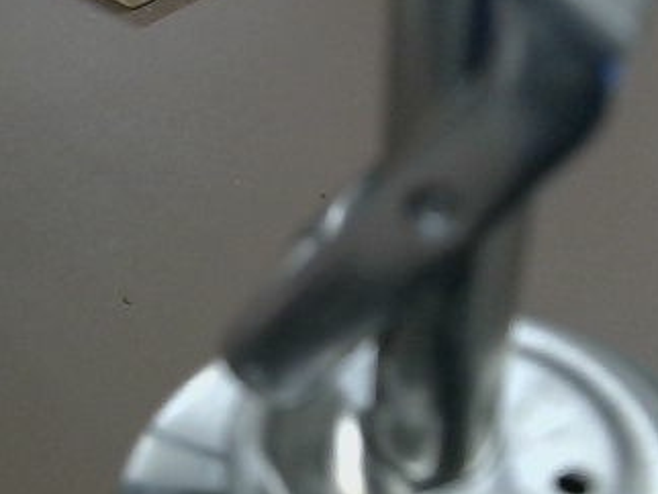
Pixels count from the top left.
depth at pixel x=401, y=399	15 cm
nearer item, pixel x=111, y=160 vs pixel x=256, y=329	pixel x=256, y=329
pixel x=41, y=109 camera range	46 cm
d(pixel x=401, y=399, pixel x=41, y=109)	35 cm
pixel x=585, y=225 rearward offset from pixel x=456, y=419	22 cm
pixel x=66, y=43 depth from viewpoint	50 cm
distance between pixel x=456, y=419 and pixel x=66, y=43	41 cm
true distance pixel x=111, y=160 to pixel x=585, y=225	20 cm
